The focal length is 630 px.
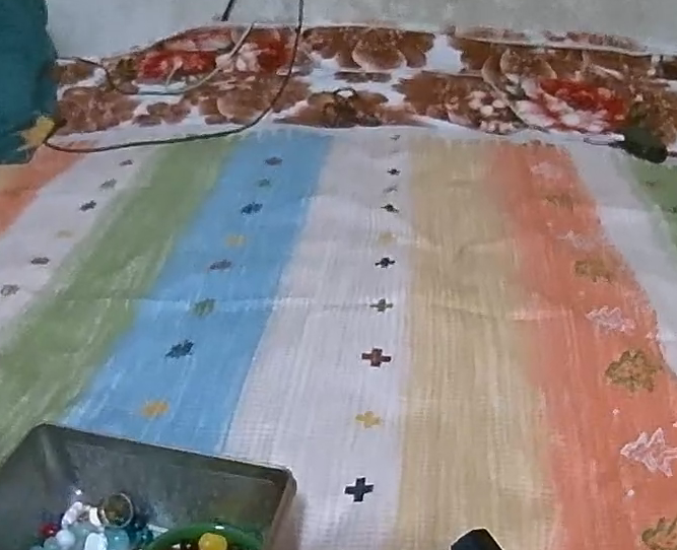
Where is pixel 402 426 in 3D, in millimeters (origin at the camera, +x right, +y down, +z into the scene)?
(40, 91, 373)

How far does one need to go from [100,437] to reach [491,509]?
211mm

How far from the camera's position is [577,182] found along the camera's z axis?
0.692 m

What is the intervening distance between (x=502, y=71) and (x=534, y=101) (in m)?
0.088

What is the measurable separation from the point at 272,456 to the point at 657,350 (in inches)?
11.87

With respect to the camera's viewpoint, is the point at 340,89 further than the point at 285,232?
Yes

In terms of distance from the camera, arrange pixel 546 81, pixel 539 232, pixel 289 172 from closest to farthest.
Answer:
pixel 539 232, pixel 289 172, pixel 546 81

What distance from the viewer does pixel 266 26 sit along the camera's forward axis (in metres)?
1.084

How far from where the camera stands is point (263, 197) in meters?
0.660

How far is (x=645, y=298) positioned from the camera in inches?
19.41

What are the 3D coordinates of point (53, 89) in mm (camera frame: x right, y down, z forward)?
(-490, -350, 1004)

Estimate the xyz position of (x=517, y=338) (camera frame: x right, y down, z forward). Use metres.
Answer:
(0.131, 0.042, 0.442)

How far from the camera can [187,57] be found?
1.071m

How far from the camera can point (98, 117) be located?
93.8 cm

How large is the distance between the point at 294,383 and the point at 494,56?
29.78 inches

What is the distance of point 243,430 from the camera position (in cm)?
37.3

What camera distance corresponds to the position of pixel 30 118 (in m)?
0.909

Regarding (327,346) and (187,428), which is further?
(327,346)

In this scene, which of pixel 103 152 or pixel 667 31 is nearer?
pixel 103 152

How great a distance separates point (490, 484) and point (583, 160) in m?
0.537

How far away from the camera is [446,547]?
0.296 meters

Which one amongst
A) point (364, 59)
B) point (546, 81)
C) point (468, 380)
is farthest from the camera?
point (364, 59)

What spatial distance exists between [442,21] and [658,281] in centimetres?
69.6
